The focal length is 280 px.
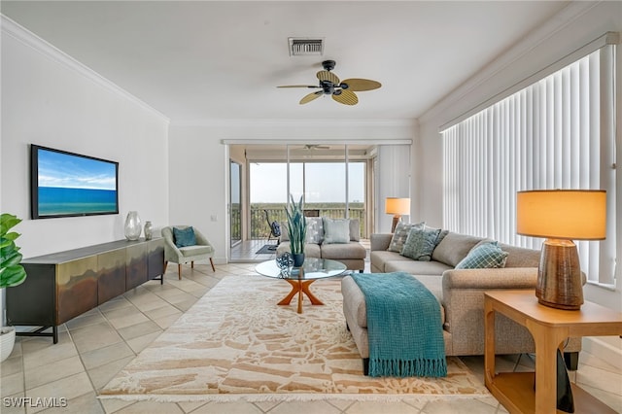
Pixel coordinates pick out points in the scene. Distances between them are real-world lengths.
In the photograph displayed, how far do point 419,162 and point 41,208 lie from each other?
5.62 metres

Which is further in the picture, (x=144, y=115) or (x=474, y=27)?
(x=144, y=115)

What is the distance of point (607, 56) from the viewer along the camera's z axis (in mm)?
2035

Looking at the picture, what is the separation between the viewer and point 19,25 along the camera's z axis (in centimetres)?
245

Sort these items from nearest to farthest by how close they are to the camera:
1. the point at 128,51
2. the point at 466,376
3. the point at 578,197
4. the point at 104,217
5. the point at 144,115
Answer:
the point at 578,197 → the point at 466,376 → the point at 128,51 → the point at 104,217 → the point at 144,115

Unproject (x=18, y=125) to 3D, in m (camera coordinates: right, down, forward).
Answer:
(-2.63, -0.73, 2.54)

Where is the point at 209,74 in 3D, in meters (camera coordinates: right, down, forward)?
(-1.25, -1.63, 3.46)

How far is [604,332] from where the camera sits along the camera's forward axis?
143 cm

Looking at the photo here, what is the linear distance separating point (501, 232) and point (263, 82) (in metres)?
3.44

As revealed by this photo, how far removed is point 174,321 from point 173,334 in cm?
35

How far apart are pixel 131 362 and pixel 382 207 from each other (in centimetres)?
476

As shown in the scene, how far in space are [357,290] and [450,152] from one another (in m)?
3.39

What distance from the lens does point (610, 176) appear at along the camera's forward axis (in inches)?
79.8

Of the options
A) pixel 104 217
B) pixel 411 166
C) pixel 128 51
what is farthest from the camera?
pixel 411 166

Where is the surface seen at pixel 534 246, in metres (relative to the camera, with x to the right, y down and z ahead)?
(2.16, 0.38, 2.72)

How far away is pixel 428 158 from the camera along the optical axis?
5277 millimetres

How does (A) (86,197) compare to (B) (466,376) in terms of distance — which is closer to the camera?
(B) (466,376)

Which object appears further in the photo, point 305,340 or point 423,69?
point 423,69

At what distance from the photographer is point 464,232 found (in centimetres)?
410

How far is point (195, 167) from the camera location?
548 cm

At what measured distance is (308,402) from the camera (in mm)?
1682

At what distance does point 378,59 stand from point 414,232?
215 centimetres

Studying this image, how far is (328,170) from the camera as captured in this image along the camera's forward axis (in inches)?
244
